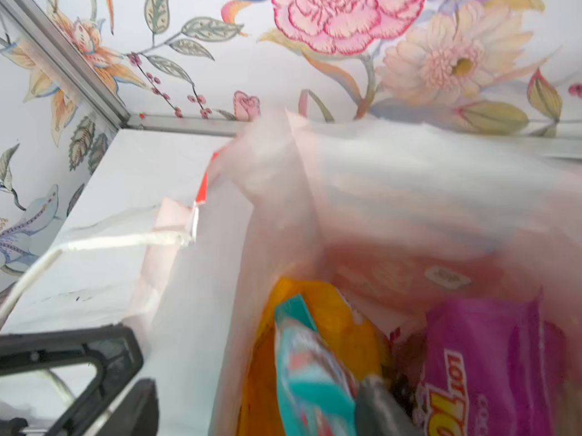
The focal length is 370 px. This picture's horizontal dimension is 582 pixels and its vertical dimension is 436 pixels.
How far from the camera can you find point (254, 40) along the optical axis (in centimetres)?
43.7

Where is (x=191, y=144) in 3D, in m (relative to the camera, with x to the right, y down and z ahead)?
(-0.155, -0.108, 0.553)

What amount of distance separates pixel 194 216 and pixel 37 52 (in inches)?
21.73

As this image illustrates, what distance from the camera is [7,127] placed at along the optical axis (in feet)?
1.646

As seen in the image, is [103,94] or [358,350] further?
[103,94]

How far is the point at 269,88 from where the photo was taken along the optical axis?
1.629ft

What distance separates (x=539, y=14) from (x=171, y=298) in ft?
1.231

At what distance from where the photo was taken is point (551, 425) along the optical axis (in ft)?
0.545

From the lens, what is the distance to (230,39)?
0.445m

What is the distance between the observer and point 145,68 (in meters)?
0.534

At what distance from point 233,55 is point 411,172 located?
1.223 feet

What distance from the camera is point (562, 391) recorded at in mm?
209

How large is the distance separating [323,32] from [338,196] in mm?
268

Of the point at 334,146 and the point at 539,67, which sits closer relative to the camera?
the point at 334,146

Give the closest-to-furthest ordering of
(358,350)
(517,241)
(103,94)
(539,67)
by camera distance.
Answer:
(517,241) < (358,350) < (539,67) < (103,94)

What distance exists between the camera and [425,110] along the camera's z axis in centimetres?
45.2

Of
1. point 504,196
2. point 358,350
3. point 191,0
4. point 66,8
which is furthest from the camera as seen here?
point 66,8

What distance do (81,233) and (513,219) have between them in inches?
21.50

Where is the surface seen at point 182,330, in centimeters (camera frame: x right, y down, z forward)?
(-4.4, 4.2, 15.0)

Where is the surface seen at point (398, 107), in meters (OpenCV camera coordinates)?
(0.127, -0.128, 0.459)

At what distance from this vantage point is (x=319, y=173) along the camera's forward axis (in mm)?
190

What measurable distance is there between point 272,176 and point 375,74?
30.2 centimetres

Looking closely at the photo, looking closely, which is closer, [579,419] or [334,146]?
[334,146]
